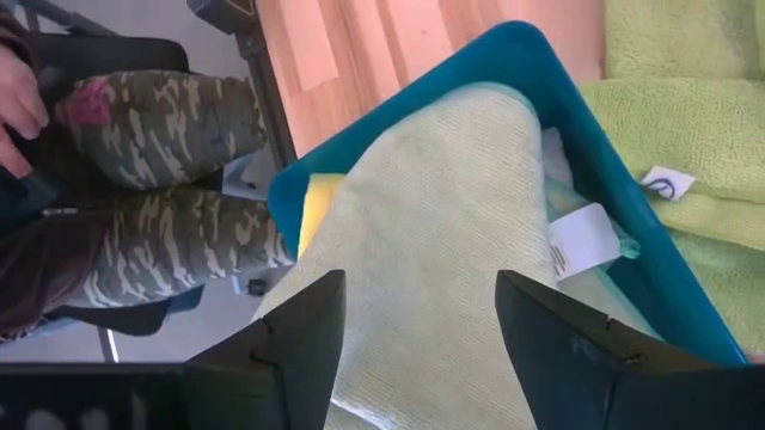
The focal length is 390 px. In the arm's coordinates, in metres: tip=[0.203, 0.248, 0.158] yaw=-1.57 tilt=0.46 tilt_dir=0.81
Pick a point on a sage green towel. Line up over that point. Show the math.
Sage green towel: pixel (442, 239)
Going straight down, the gripper lands at: (470, 244)
Error right in the image ≈ -0.014 m
Error up in the image ≈ 0.002 m
Image right, in the arm's axes = (cos(yaw), sin(yaw)) = (cos(-1.57), sin(-1.57)) = (0.001, -1.000)
Image up, in the arm's axes = (-sin(yaw), cos(yaw)) = (1.000, 0.001)
Move = error right * image right + error up * image up = -0.014 * (0.001, -1.000) + 0.002 * (1.000, 0.001) = (0.002, 0.014) m
New position = tip + move = (0.203, 0.248) + (0.002, 0.014) = (0.205, 0.262) m
Length of the move = sqrt(0.002^2 + 0.014^2) = 0.014 m
Lined up before the move (within 0.02 m)? 0.014 < 0.02, so yes
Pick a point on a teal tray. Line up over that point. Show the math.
Teal tray: pixel (502, 54)
Going straight down, the gripper lands at: (470, 244)
Error right in the image ≈ 0.014 m
Error up in the image ≈ 0.106 m
Image right, in the arm's axes = (cos(yaw), sin(yaw)) = (cos(-1.57), sin(-1.57)) = (0.001, -1.000)
Image up, in the arm's axes = (-sin(yaw), cos(yaw)) = (1.000, 0.001)
Move = error right * image right + error up * image up = 0.014 * (0.001, -1.000) + 0.106 * (1.000, 0.001) = (0.106, -0.014) m
New position = tip + move = (0.203, 0.248) + (0.106, -0.014) = (0.309, 0.234) m
Length of the move = sqrt(0.106^2 + (-0.014)^2) = 0.107 m
Lined up before the move (within 0.02 m)? 0.107 >= 0.02, so no
